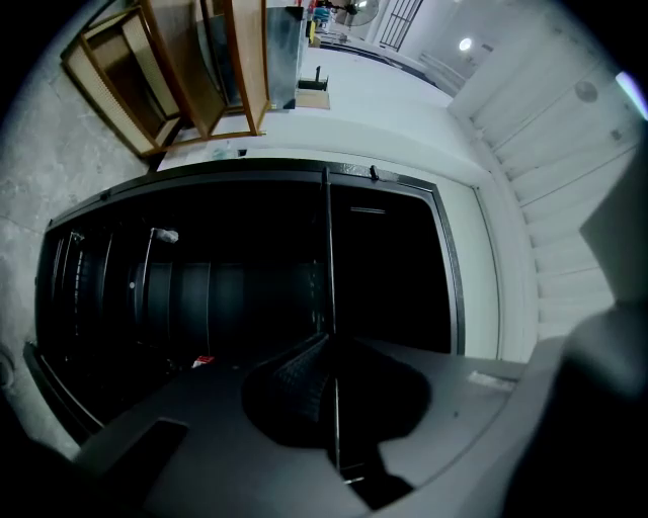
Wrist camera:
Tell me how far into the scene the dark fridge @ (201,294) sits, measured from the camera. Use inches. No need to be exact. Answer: 14in
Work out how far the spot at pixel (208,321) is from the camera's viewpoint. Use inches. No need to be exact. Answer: 13in
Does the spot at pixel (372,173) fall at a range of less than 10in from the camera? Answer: yep
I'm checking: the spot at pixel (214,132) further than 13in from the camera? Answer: yep
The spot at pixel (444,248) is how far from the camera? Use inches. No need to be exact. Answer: 7in
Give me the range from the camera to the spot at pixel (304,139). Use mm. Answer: 799mm
